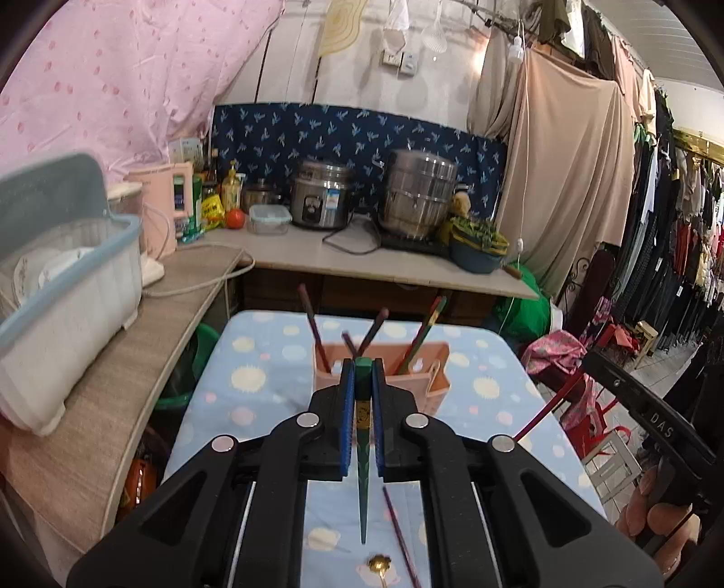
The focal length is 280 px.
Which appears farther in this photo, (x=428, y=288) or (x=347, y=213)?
(x=347, y=213)

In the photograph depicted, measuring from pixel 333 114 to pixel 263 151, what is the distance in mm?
367

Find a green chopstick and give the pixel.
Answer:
[363,452]

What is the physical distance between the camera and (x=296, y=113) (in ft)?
3.373

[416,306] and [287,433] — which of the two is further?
[416,306]

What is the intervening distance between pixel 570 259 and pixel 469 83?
1.097 metres

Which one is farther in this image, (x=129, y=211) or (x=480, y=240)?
(x=480, y=240)

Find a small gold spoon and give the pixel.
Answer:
(379, 566)

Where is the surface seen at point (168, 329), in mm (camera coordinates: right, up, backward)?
(-341, -64, -400)

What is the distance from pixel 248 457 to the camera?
0.065 meters

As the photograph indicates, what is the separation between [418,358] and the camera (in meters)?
0.387

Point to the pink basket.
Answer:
(435, 385)

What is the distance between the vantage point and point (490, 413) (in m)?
0.440

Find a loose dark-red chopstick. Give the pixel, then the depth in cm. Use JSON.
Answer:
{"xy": [398, 529], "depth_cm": 25.1}

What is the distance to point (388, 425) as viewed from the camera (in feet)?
0.259

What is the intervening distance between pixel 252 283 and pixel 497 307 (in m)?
0.999

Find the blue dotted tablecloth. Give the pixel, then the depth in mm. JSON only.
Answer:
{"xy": [254, 380], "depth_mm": 435}

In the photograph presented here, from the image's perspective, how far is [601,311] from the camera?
1107 millimetres

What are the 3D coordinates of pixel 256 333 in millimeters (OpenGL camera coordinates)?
(-220, -84, -544)

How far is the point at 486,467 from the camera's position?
6.1 centimetres

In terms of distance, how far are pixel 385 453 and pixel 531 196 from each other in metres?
1.449

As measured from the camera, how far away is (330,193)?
3.181ft
